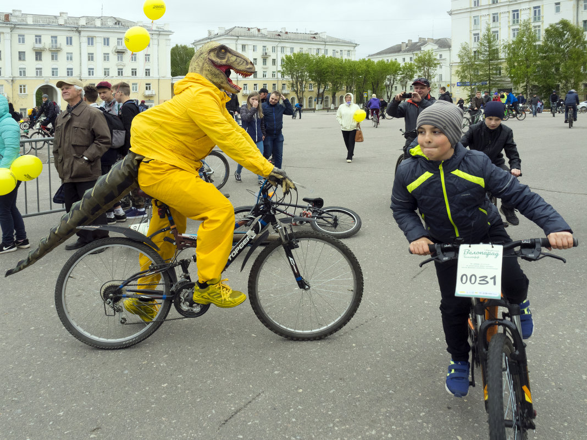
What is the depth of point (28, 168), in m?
6.238
